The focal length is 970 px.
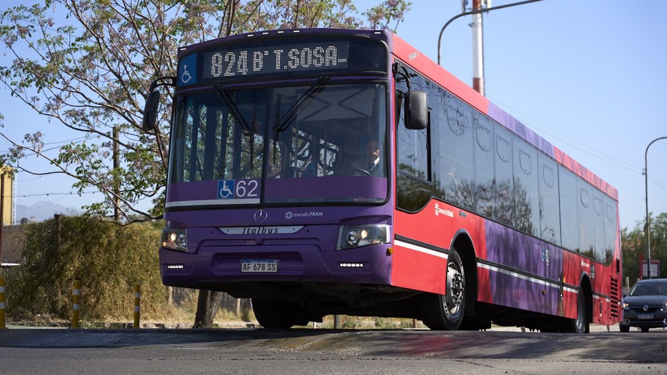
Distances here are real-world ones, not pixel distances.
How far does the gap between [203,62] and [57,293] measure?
12244 millimetres

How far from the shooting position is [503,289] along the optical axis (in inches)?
578

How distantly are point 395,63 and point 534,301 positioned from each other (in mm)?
6803

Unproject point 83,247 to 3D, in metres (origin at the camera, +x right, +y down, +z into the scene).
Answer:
(-5.90, 1.42, 22.97)

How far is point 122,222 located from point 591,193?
10.7 m

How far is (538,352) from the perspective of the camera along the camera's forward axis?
28.0ft

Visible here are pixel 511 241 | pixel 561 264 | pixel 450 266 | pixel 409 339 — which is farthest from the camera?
pixel 561 264

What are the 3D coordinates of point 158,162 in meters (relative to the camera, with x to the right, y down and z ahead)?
(-3.70, -0.53, 20.58)

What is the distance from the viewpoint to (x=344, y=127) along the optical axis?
10836 millimetres

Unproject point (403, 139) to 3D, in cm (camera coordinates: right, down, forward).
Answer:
(80, -56, 1121)

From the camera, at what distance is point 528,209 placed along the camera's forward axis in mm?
16328

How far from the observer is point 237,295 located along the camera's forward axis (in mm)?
12438

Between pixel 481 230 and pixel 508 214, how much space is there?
1.61 meters

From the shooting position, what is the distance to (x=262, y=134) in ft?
36.4

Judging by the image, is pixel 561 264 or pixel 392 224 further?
pixel 561 264

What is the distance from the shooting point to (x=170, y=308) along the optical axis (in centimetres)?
2577

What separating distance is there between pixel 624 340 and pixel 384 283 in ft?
8.83

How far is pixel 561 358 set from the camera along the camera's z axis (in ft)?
26.8

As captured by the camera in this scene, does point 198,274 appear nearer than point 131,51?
Yes

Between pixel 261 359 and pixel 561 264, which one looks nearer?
pixel 261 359

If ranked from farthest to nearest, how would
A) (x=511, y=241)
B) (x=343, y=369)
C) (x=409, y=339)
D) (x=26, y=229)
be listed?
1. (x=26, y=229)
2. (x=511, y=241)
3. (x=409, y=339)
4. (x=343, y=369)

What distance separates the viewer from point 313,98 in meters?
11.1

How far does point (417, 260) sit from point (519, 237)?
4825 mm
